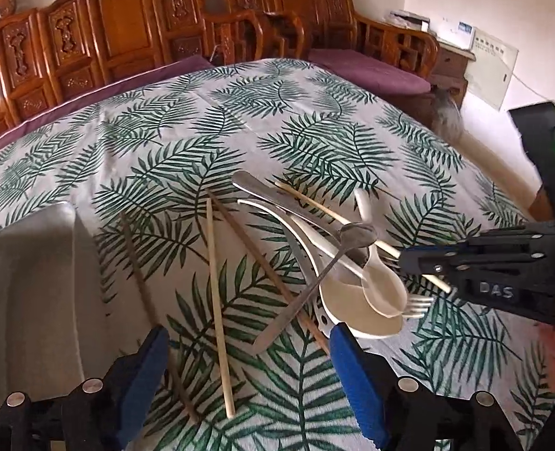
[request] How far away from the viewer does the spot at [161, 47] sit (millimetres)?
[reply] 961
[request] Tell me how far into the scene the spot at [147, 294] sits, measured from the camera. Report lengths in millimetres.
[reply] 200
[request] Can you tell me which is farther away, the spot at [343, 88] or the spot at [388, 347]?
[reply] spot at [343, 88]
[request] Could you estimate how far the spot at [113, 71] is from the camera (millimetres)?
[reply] 912
